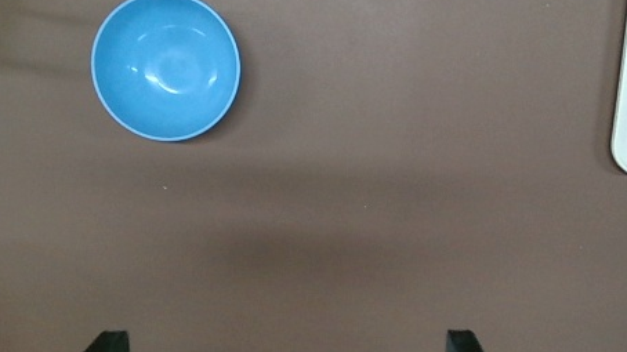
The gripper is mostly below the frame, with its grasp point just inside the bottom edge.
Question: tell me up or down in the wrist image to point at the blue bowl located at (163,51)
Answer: Up.

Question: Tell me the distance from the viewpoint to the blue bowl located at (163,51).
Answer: Approx. 51.7 centimeters.

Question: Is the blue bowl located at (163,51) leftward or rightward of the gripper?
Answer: Left.

